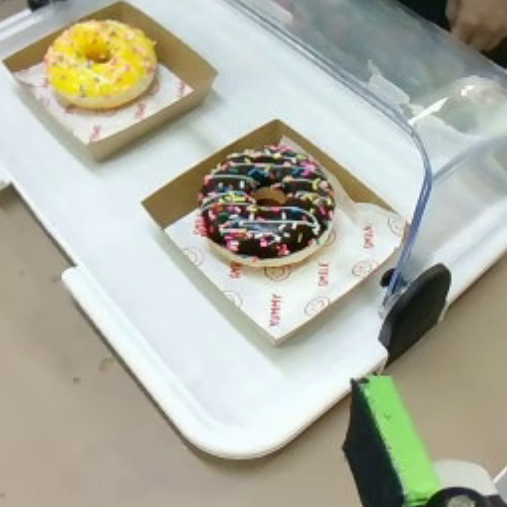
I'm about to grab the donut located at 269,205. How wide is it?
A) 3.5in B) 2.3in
A) 3.5in

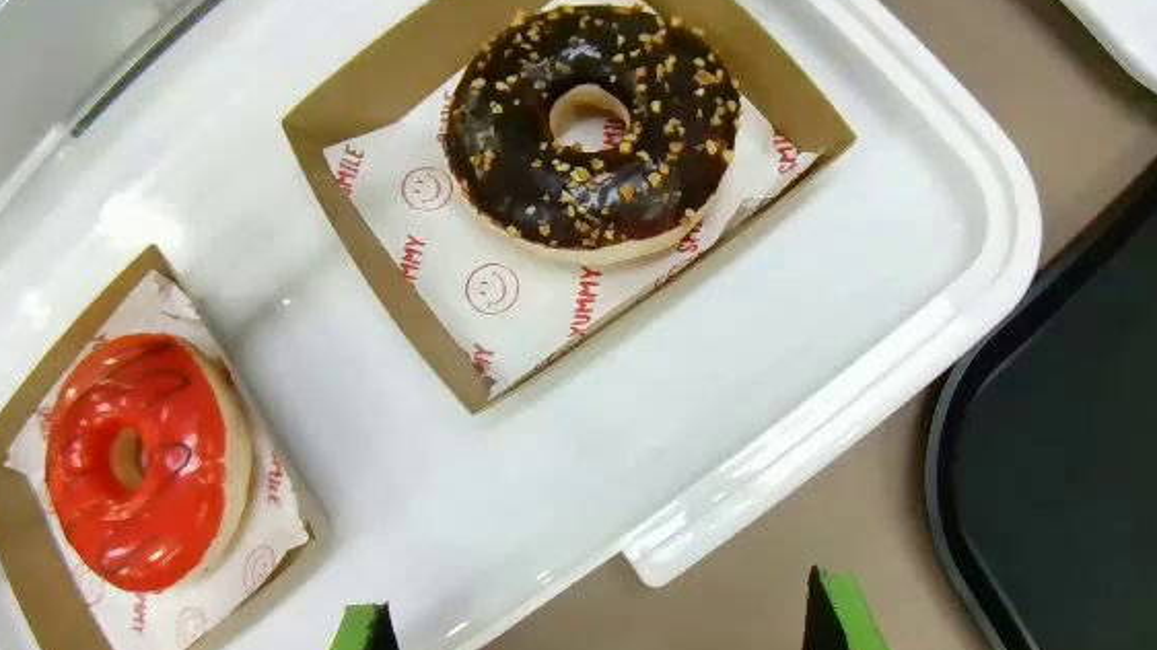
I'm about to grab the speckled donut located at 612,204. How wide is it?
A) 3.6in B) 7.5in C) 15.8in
A) 3.6in

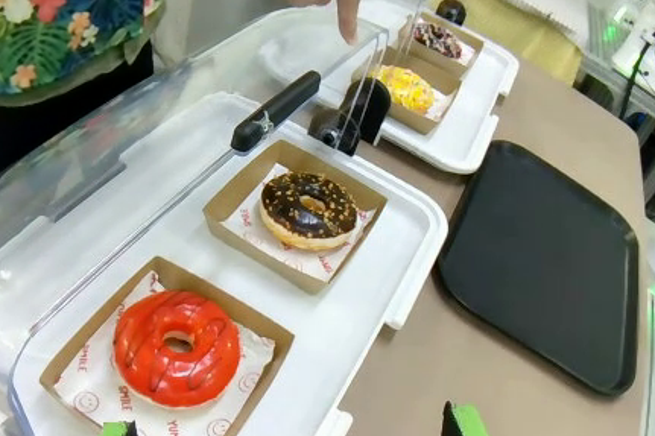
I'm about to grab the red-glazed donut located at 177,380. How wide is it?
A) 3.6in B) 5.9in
A) 3.6in

